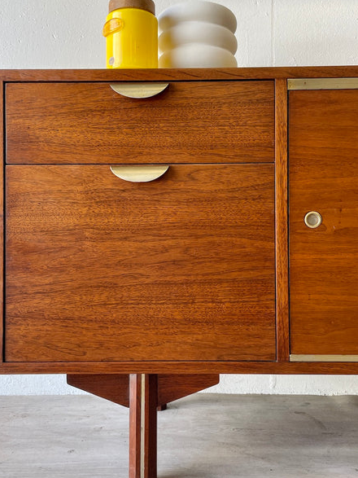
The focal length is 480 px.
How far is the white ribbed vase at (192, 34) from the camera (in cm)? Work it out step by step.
Endpoints: (158, 37), (236, 38)
True size ≈ 15.2 cm
Apparent size = √((236 - 158)² + (38 - 37)²) = 78 px
Depth = focal length · true size / apparent size = 480 · 15.2 / 78 = 93.5 cm
